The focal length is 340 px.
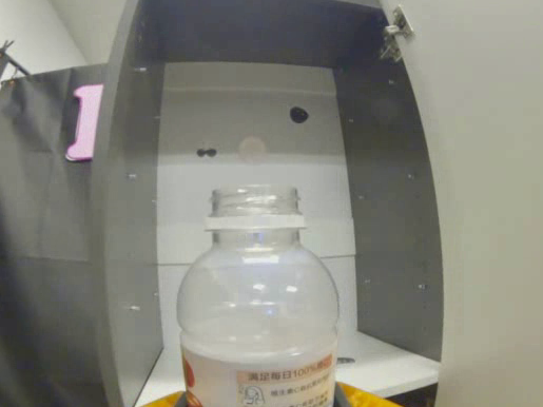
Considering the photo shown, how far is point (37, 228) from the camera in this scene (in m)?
0.828

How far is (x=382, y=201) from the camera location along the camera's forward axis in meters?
0.508

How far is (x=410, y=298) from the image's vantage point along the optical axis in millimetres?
421

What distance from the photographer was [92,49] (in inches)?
97.25

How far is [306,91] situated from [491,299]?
0.564 metres

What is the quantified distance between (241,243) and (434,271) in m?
0.338

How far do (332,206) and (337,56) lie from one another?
349 millimetres

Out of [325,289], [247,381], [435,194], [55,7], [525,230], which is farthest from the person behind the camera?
[55,7]

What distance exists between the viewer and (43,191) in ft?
2.883

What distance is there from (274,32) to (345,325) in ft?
2.026

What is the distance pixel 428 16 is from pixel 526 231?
1.021 ft

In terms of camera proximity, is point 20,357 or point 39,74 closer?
point 20,357

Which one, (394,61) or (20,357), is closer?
(394,61)

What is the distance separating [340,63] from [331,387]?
678mm

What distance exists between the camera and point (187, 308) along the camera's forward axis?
11.2 cm

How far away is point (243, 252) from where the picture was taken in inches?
4.41

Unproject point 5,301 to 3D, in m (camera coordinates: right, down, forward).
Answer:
(-0.757, 0.315, 0.704)

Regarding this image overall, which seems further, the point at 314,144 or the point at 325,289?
the point at 314,144

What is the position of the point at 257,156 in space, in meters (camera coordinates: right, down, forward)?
(-0.025, -0.098, 0.611)

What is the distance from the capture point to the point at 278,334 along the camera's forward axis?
9.9 cm

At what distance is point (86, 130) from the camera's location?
101.3 cm

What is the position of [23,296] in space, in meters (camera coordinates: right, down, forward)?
(-0.694, 0.297, 0.726)

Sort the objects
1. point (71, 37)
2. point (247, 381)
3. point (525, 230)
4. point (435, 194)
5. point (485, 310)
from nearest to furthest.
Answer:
1. point (247, 381)
2. point (525, 230)
3. point (485, 310)
4. point (435, 194)
5. point (71, 37)
